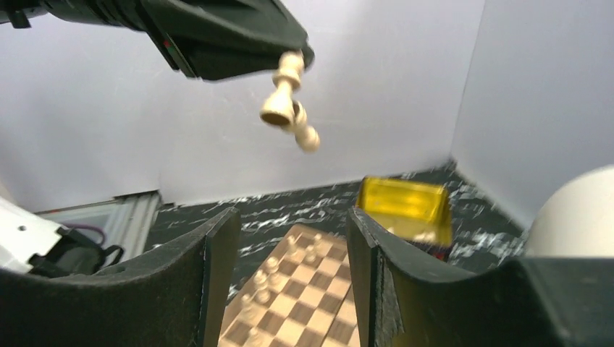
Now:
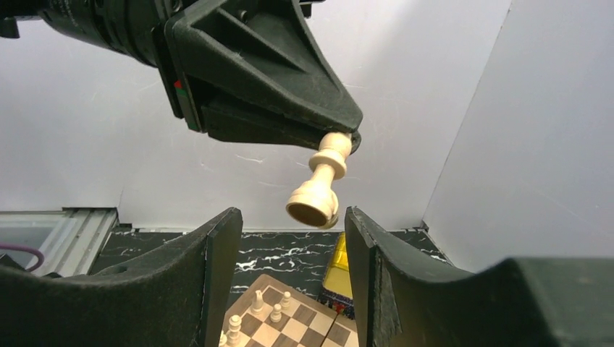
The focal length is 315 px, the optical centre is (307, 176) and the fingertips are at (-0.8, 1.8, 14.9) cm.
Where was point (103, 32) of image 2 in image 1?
[97, 11]
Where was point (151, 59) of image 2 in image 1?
[140, 26]
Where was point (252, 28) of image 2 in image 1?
out of view
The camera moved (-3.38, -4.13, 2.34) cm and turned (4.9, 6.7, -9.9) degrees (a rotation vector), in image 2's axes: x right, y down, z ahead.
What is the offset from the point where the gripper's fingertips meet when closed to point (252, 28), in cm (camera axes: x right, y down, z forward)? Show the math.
In image 1: out of view, so can't triangulate
Estimated depth ≈ 14.9 cm
Right of the camera = (x - centre x) × depth / focal length = (252 - 307) × 14.9 / 315 = -2.6 cm
Down from the camera = (y - centre y) × depth / focal length = (28 - 176) × 14.9 / 315 = -7.0 cm
From the fingertips = (right, down, depth) - fingertips = (-2.6, -7.0, 14.9) - (-0.8, 1.8, 14.9) = (-1.8, -8.8, 0.0) cm
Would the fingertips close on that exact spot? no
